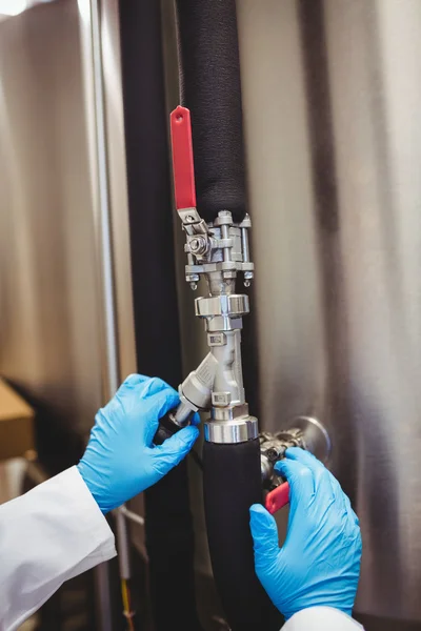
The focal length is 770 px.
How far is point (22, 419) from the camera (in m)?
1.020
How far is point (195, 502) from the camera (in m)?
0.990
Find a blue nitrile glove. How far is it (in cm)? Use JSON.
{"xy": [309, 542], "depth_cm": 72.6}
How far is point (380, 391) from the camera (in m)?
0.813
